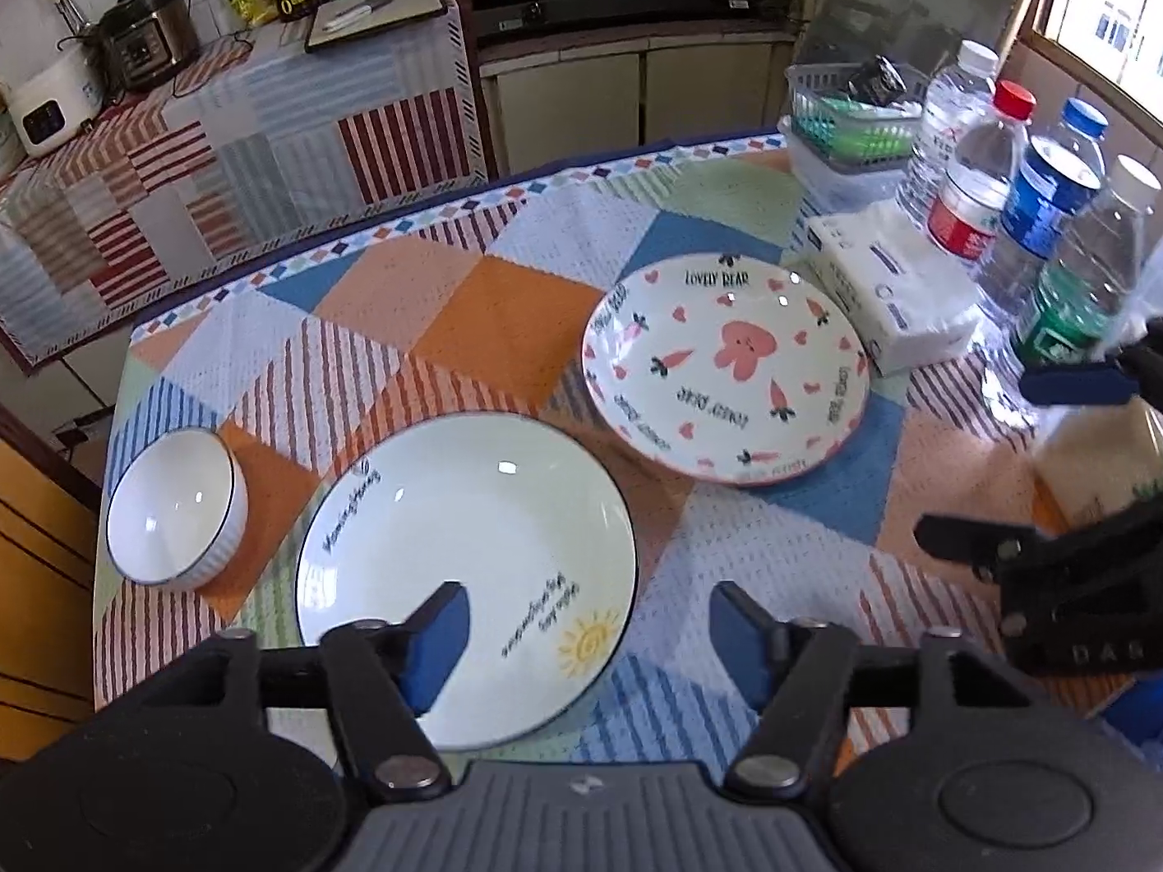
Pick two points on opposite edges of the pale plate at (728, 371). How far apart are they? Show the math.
Physical span: about 19.6 cm
Edges: (588, 322), (860, 413)
Apparent span = sqrt((860 - 588)^2 + (413 - 322)^2) = 287 px
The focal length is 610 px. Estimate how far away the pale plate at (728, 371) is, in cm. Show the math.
Distance = focal length * physical span / apparent span = 610 * 19.6 / 287 = 41.7 cm
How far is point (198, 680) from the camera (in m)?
0.076
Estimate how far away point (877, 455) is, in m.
0.386
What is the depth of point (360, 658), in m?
0.085
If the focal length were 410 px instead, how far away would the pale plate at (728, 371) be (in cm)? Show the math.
Distance = focal length * physical span / apparent span = 410 * 19.6 / 287 = 28.0 cm
